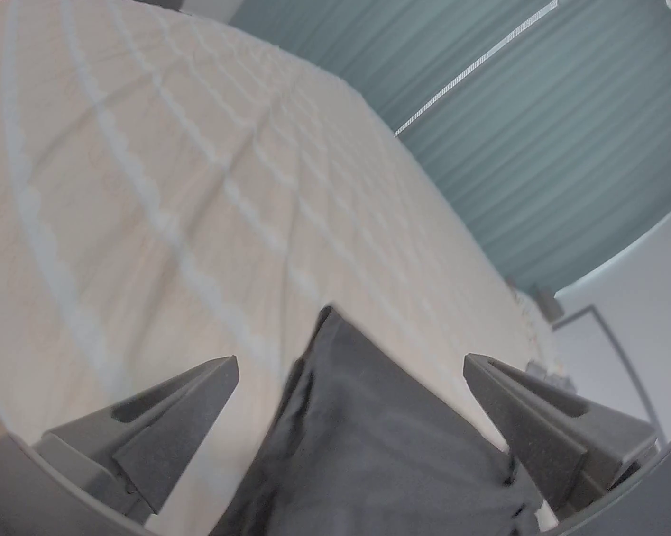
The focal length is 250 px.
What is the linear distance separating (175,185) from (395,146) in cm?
96.1

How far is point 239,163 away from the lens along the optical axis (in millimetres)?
224

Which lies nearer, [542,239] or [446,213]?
[446,213]

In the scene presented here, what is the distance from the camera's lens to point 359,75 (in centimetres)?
130.3

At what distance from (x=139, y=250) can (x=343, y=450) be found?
18.7cm

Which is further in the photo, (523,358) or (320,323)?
(523,358)

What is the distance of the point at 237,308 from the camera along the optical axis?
16.1 centimetres

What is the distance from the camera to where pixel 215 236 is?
0.567ft

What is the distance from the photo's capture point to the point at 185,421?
6.3 centimetres

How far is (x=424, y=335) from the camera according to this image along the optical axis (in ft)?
1.051

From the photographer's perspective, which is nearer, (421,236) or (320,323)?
(320,323)

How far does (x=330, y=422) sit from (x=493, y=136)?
171.2cm

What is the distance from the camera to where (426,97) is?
1.236 m

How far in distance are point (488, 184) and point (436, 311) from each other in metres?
1.446

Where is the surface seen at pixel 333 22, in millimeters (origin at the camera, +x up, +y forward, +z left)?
(1619, 1148, 37)

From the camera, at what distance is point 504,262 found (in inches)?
64.88

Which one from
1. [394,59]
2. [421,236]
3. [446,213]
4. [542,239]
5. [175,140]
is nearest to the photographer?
[175,140]

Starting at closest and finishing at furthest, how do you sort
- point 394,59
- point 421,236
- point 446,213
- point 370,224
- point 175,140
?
point 175,140 < point 370,224 < point 421,236 < point 446,213 < point 394,59

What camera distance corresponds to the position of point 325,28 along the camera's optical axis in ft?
3.895

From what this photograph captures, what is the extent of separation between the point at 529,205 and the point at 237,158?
1.851 metres

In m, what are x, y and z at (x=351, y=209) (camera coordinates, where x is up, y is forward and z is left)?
(0.085, 0.347, -0.022)

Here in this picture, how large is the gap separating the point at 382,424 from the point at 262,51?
725mm

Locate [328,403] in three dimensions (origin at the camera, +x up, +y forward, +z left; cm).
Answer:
(-9.8, 16.8, 0.6)
